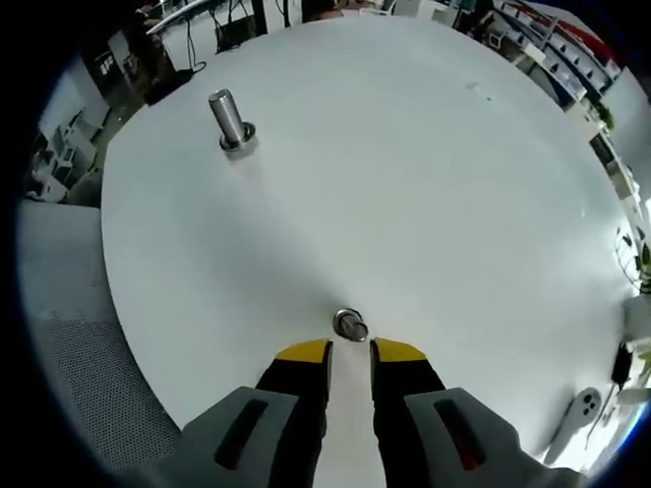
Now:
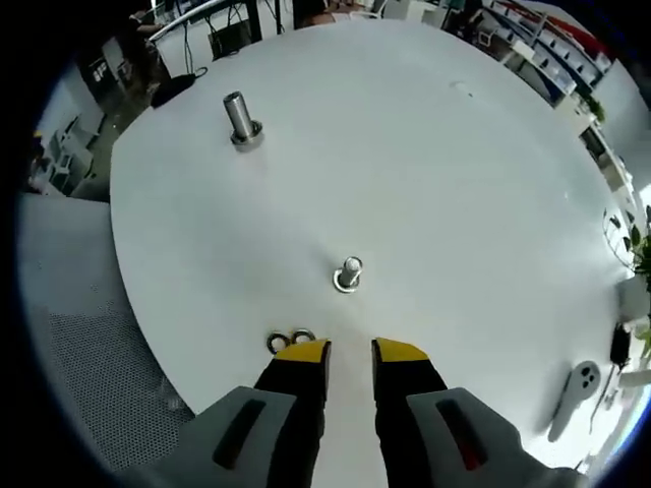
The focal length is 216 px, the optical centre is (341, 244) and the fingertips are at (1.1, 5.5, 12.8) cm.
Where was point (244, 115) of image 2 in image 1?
[234, 116]
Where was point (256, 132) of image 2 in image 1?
[249, 136]
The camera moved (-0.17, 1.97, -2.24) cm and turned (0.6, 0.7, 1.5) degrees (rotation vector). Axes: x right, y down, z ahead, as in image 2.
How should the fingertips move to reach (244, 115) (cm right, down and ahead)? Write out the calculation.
Match in image 1: (234, 116)
Lens distortion: too large to triangulate
Estimated depth: about 16.2 cm
Right of the camera: about -9.1 cm
Down from the camera: about -12.3 cm
From the fingertips = (right, down, depth) - fingertips = (-9.1, -12.3, 16.2) - (1.1, 5.5, 12.8) = (-10.2, -17.8, 3.4) cm
Is that point where the fingertips would close? no
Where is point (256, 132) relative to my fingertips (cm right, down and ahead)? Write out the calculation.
Match in image 1: (249, 136)
Lens distortion: too large to triangulate
Estimated depth: about 18.7 cm
Right of the camera: about -8.6 cm
Down from the camera: about -11.5 cm
From the fingertips = (right, down, depth) - fingertips = (-8.6, -11.5, 18.7) - (1.1, 5.5, 12.8) = (-9.7, -17.0, 5.9) cm
Is that point where the fingertips would close? no
